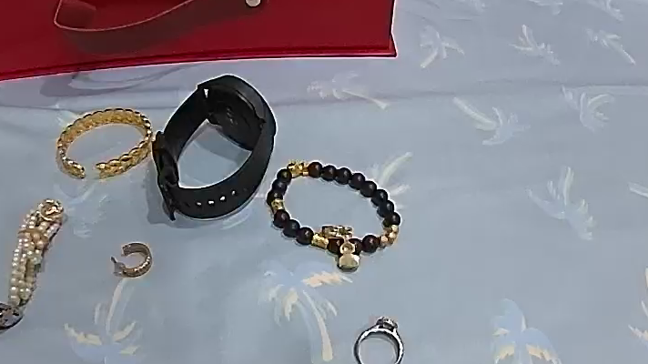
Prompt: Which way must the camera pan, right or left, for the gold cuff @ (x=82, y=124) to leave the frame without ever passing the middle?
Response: right

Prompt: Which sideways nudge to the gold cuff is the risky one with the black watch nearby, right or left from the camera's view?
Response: right

